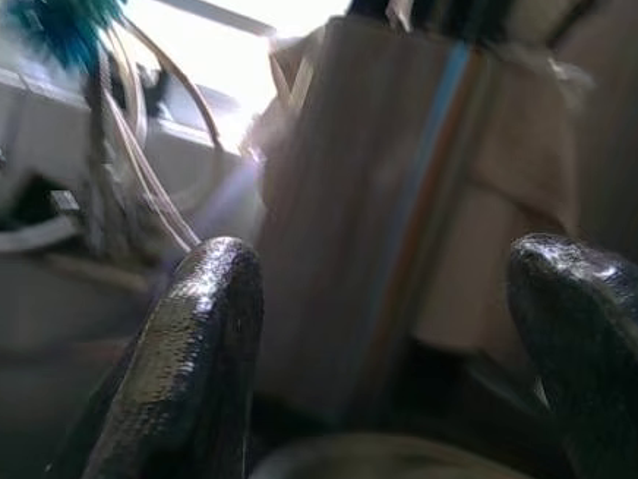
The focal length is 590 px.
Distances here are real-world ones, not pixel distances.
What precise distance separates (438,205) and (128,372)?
29.0 centimetres

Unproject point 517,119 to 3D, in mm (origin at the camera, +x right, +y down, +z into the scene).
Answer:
(162, -99, 471)

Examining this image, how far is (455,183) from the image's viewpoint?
34.0cm

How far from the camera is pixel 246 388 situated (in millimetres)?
84

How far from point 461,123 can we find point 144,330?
289mm

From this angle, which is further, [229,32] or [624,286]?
[229,32]

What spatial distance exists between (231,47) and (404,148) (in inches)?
12.65

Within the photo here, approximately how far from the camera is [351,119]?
13.22 inches

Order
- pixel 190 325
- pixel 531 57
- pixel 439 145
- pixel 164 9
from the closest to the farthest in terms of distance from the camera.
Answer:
pixel 190 325 < pixel 439 145 < pixel 531 57 < pixel 164 9

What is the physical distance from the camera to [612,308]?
70 mm

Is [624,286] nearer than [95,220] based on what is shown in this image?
Yes

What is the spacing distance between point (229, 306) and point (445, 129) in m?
0.276

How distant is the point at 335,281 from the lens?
339 millimetres

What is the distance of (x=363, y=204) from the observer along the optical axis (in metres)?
0.334

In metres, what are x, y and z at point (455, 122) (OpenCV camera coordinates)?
(0.078, -0.067, 0.328)

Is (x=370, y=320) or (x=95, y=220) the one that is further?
(x=95, y=220)

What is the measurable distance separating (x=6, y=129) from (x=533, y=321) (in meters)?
0.533

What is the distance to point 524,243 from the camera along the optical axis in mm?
96

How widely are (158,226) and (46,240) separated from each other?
14.2 cm

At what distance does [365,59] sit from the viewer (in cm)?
33.5

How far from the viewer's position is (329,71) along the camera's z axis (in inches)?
13.52

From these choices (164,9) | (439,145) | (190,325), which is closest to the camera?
(190,325)

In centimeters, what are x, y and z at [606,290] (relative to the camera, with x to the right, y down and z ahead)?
(3.6, 0.6, 7.3)
